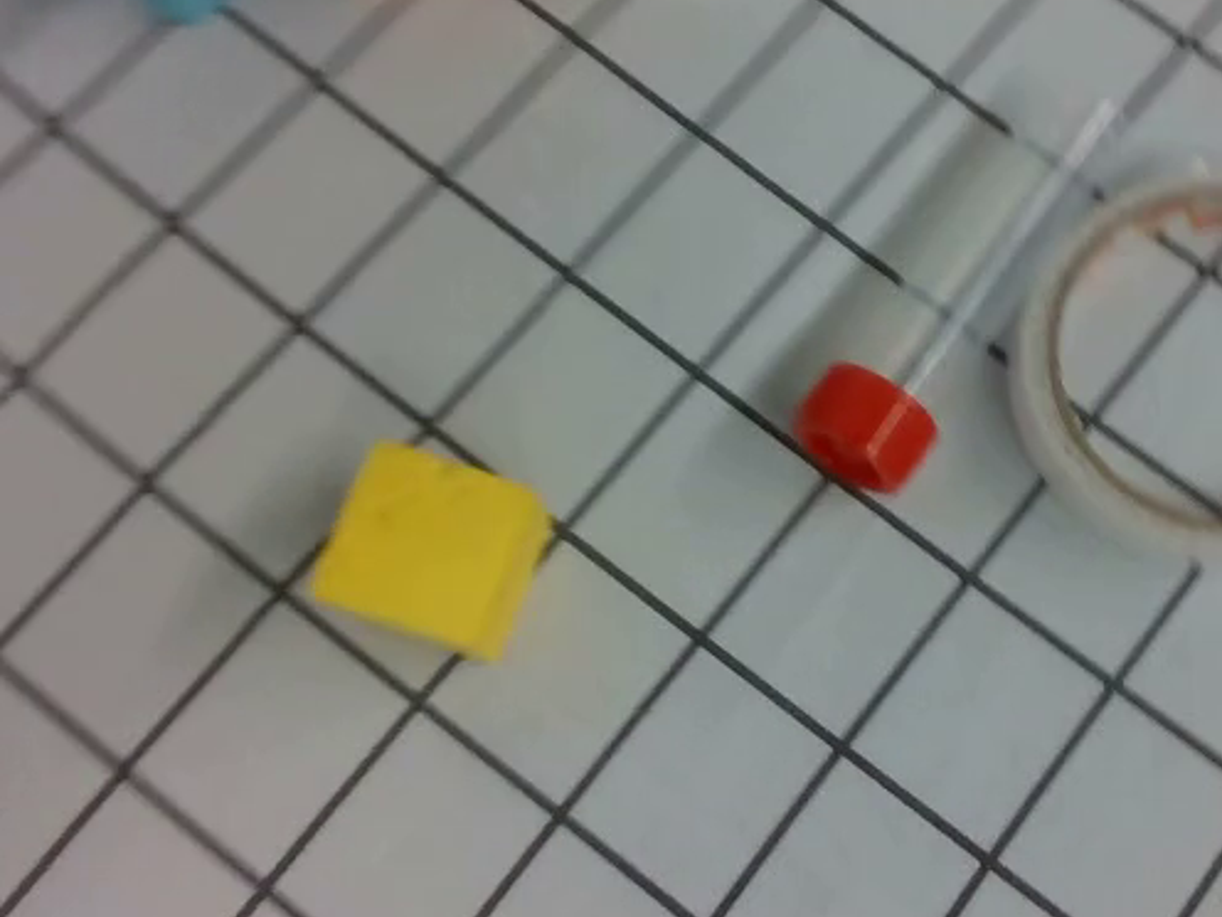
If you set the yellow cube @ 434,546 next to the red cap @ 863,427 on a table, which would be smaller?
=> the red cap
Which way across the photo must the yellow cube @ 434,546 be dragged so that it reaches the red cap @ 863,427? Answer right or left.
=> right
